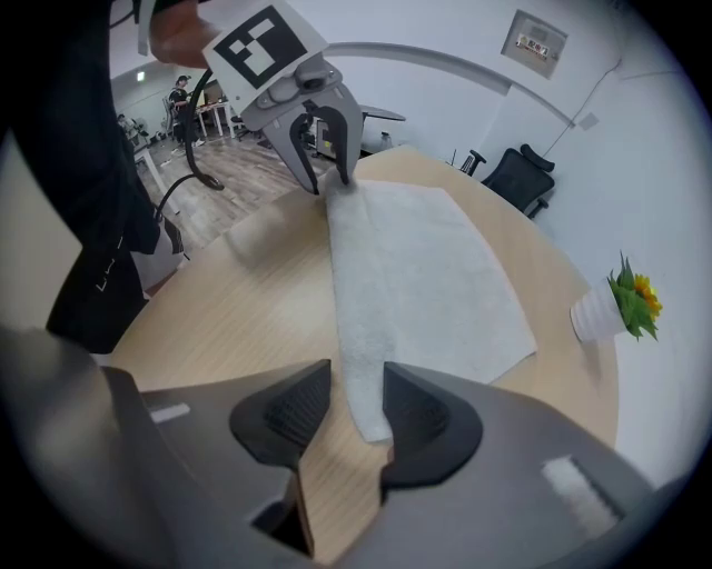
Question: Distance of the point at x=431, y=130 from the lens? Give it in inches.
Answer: 54.8 in.

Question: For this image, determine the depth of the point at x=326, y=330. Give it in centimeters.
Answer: 12.6 cm.

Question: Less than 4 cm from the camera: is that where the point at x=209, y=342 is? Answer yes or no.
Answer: No.

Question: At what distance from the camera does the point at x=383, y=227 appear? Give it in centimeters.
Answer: 19.5 cm.

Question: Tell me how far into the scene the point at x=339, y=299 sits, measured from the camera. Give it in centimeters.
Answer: 14.1 cm.

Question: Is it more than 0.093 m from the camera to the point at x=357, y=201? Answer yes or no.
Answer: Yes.

